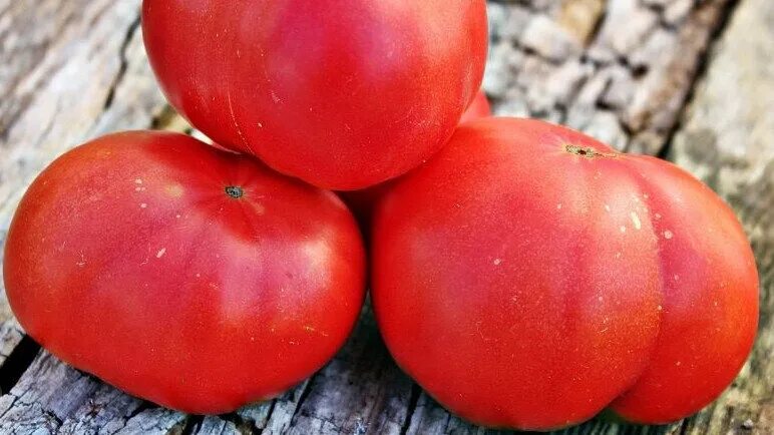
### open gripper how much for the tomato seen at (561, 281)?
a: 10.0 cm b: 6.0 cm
a

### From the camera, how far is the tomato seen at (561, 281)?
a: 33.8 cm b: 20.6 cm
a

